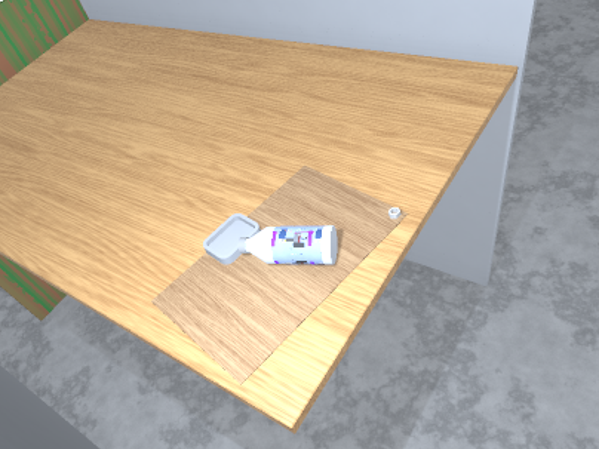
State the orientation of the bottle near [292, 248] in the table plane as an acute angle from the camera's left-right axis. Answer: approximately 9°
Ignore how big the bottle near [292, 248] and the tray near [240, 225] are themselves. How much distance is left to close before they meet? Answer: approximately 0.9 cm
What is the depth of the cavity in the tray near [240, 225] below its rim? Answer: approximately 1.1 cm
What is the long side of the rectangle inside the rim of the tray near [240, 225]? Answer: approximately 8.8 cm
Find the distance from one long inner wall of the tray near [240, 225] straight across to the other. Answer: approximately 6.0 cm
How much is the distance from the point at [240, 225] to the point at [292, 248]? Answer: approximately 17.2 cm
